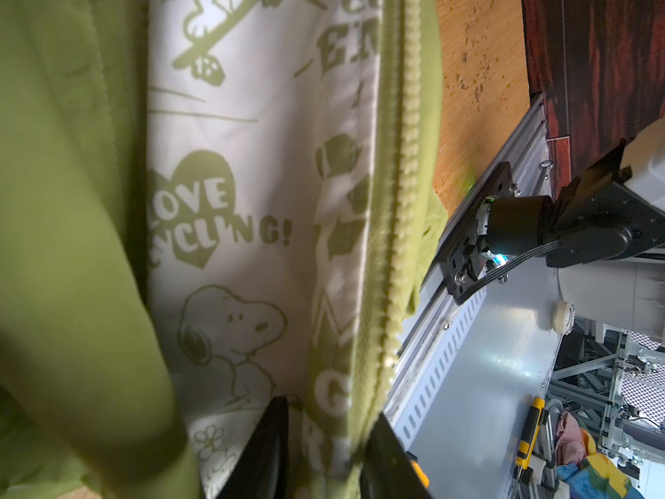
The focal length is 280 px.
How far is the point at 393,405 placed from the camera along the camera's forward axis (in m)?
0.249

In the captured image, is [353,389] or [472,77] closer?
[353,389]

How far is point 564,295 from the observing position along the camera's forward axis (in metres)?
0.714

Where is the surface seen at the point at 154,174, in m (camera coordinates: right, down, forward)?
(-0.054, -0.021, 0.083)

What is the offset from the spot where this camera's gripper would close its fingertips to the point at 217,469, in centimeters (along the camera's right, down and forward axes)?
(-3.8, 2.3, 0.6)

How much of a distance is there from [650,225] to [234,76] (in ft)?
1.009

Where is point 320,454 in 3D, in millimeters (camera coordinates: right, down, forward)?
(-3, 49, 71)

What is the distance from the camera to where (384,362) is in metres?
0.071

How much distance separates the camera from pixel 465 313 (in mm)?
339

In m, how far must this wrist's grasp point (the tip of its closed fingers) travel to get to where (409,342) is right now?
0.189

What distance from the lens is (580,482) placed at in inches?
36.63

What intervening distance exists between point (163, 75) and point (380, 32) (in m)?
0.060

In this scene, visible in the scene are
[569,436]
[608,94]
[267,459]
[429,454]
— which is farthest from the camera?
[569,436]

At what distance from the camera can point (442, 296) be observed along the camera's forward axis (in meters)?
0.302

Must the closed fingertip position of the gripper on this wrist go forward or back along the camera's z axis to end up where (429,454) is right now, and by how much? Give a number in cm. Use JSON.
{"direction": "forward", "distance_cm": 20.6}

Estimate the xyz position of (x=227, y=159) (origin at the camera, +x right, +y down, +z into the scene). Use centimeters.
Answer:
(-3.1, -2.5, 8.3)

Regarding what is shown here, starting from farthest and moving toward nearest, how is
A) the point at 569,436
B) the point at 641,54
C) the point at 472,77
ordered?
the point at 569,436 > the point at 641,54 > the point at 472,77

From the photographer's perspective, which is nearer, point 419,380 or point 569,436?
point 419,380

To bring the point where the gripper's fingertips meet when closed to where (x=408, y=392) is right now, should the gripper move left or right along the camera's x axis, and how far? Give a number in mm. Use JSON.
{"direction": "right", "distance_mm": 75}

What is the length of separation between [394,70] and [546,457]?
0.872 m

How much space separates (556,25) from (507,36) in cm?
13.3

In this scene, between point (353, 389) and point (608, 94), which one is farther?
point (608, 94)

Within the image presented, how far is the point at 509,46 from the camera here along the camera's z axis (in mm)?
393

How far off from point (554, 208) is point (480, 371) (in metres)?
0.216

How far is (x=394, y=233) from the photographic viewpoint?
2.77 inches

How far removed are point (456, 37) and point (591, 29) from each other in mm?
295

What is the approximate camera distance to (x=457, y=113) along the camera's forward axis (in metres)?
0.308
